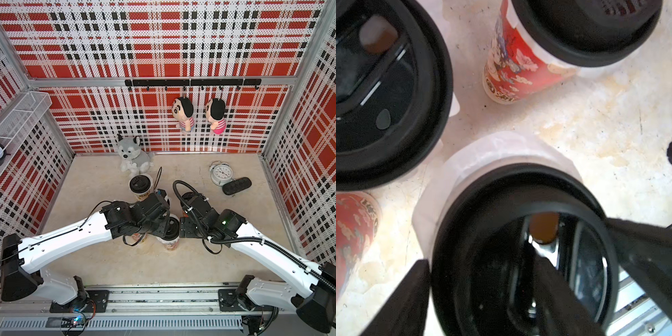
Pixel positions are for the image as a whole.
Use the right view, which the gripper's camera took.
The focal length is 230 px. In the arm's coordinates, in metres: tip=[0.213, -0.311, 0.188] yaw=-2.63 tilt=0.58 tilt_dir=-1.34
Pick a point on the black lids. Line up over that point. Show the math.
Black lids: pixel (341, 77)
Where the gripper would land: (480, 270)
Error right in the image ≈ -0.056 m
Error up in the image ≈ 0.073 m
Image right, in the arm's axes = (cos(yaw), sin(yaw)) = (cos(-2.63), sin(-2.63)) = (-0.872, -0.490)
Image up, in the arm's axes = (-sin(yaw), cos(yaw)) = (0.490, -0.872)
Move = error right * image right + error up * image up = -0.056 * (-0.872, -0.490) + 0.073 * (0.490, -0.872) = (0.085, -0.036) m
Goal = tip + move = (0.213, -0.311) + (0.085, -0.036) = (0.298, -0.347) m
Length of the move = sqrt(0.085^2 + (-0.036)^2) = 0.092 m
Already lined up (within 0.02 m)? 0.092 >= 0.02, so no
